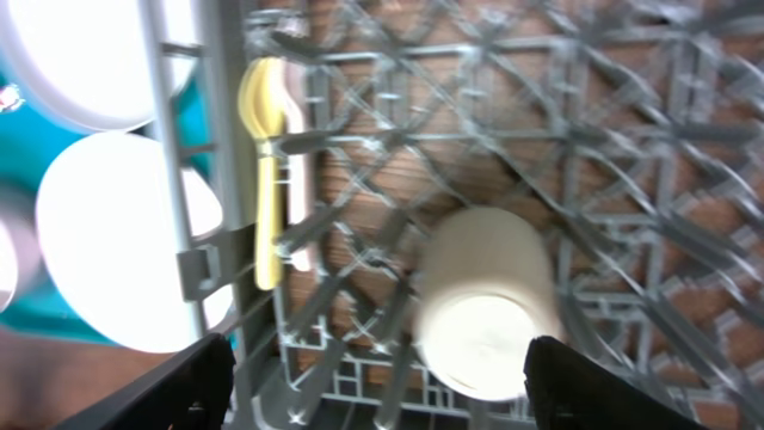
Prompt: With 350 millimetres more along my pointing direction, would I still be short of the dishwasher rack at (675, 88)?
Response: No.

Prompt: In the direction the gripper is pointing, how far off is the white plate at (104, 214)? (in millimetres) Tell me briefly.
Response: 225 millimetres ahead.

Prompt: how do i move the hand so it points straight at the dishwasher rack, left/right and up/down
(in millimetres) Answer in a sentence.
Response: Shift it 164 millimetres to the right and 46 millimetres up.

Prompt: Must the end effector translate rightward to align with the white plate at (104, 214)?
Response: No.

